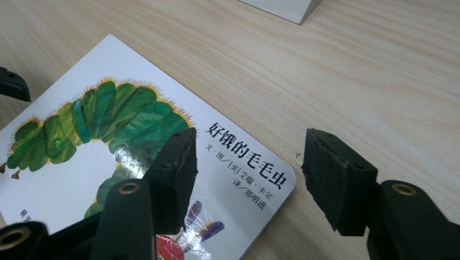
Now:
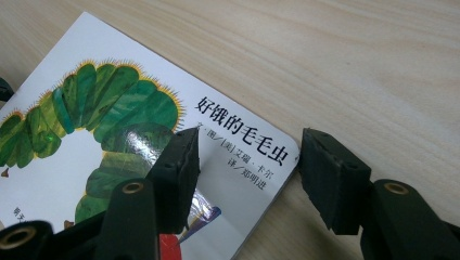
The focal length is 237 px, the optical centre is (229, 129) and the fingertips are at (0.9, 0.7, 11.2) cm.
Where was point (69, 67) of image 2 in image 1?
[91, 82]
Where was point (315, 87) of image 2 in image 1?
[325, 116]
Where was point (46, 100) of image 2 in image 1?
[65, 110]
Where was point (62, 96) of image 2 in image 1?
[81, 108]
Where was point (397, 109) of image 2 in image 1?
[395, 142]
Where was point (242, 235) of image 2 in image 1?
[242, 248]
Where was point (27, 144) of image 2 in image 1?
[42, 149]
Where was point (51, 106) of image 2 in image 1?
[69, 116]
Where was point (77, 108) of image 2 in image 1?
[95, 121]
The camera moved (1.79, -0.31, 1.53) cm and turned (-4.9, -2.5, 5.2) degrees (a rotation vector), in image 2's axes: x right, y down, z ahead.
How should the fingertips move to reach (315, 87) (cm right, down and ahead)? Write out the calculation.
In image 1: (325, 116)
Lens distortion: small
Without the rotation = (325, 116) rotated by (4.9, 2.5, -5.2) degrees = (336, 86)
Shift in x = 336 − 315 = 21 px
Pixels from centre = 336 − 229 = 107 px
Depth = (focal length × move right − pixels from centre × move ahead) ÷ shift = (237 × 1.79 − 107 × 1.53) ÷ 21 = (424.23 − 163.71) ÷ 21 = 260.52 ÷ 21 = 12.4 cm
Right of the camera = (x − centre x) × depth ÷ focal length = (315 − 229) × 12.4 ÷ 237 = 4.5 cm
Down from the camera = (y − centre y) × depth ÷ focal length = (87 − 129) × 12.4 ÷ 237 = -2.2 cm
Offset = (right, down, depth) − fingertips = (4.5, -2.2, 12.4) − (0.9, 0.7, 11.2) = (3.6, -2.9, 1.2) cm
If I closed now, would that point be between the fingertips? no
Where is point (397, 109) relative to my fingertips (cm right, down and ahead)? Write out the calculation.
In image 1: (395, 142)
Lens distortion: small
Without the rotation = (395, 142) rotated by (4.9, 2.5, -5.2) degrees = (411, 106)
Shift in x = 411 − 397 = 14 px
Pixels from centre = 411 − 229 = 182 px
Depth = (focal length × move right − pixels from centre × move ahead) ÷ shift = (237 × 1.79 − 182 × 1.53) ÷ 14 = (424.23 − 278.46) ÷ 14 = 145.77 ÷ 14 = 10.4 cm
Right of the camera = (x − centre x) × depth ÷ focal length = (397 − 229) × 10.4 ÷ 237 = 7.4 cm
Down from the camera = (y − centre y) × depth ÷ focal length = (109 − 129) × 10.4 ÷ 237 = -0.9 cm
Offset = (right, down, depth) − fingertips = (7.4, -0.9, 10.4) − (0.9, 0.7, 11.2) = (6.5, -1.6, -0.8) cm
If I closed now, would that point be between the fingertips? no
